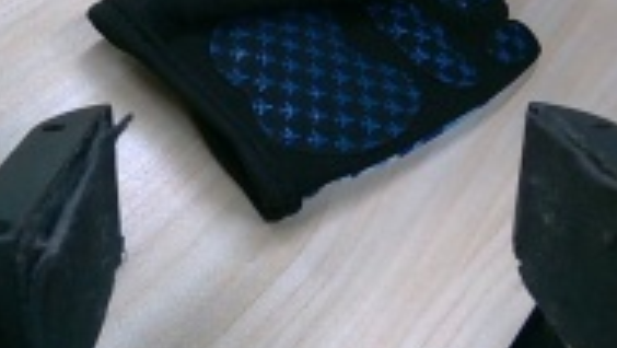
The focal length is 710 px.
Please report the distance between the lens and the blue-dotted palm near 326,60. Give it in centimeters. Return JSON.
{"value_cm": 17.9}
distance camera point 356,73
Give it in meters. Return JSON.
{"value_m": 0.180}
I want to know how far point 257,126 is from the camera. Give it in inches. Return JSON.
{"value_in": 6.4}
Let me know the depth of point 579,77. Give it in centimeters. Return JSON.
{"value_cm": 22.1}
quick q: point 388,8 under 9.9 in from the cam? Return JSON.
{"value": true}
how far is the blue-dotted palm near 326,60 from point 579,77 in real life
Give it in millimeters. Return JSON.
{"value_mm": 89}
